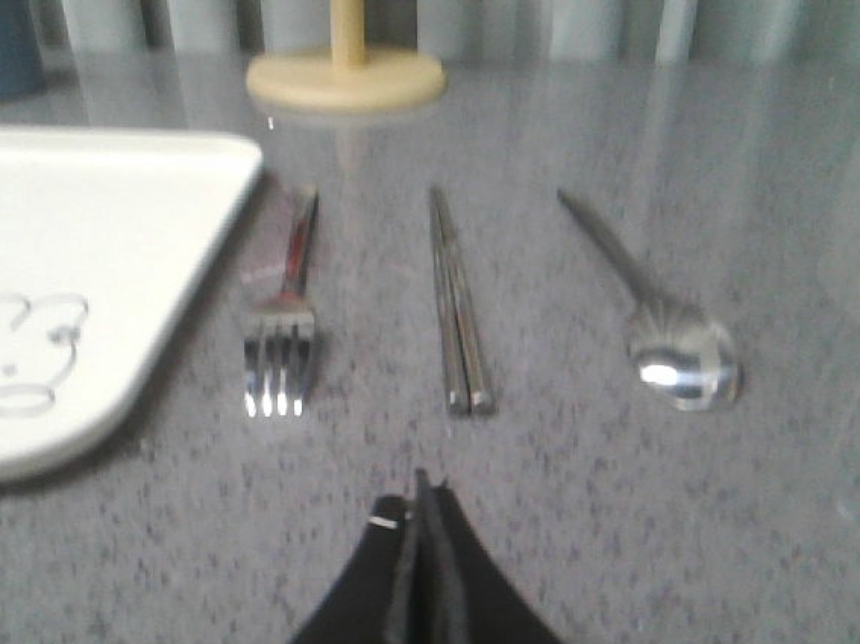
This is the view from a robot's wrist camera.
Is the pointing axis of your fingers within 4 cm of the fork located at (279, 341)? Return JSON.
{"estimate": false}
